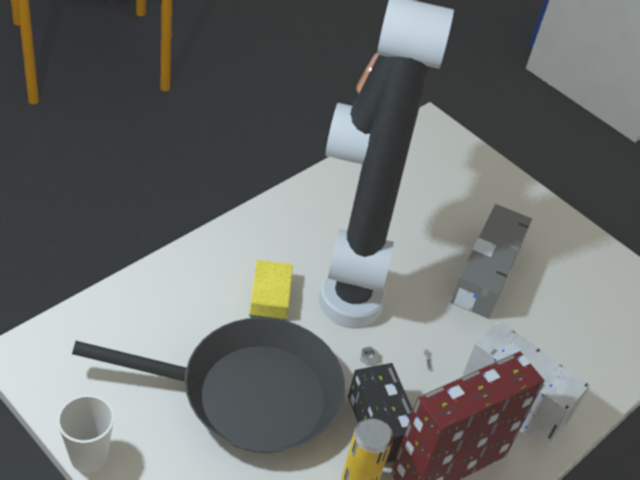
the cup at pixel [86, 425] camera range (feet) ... 4.6
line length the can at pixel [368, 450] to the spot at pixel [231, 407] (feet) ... 0.9
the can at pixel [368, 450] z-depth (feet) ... 4.3
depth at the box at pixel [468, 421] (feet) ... 4.3
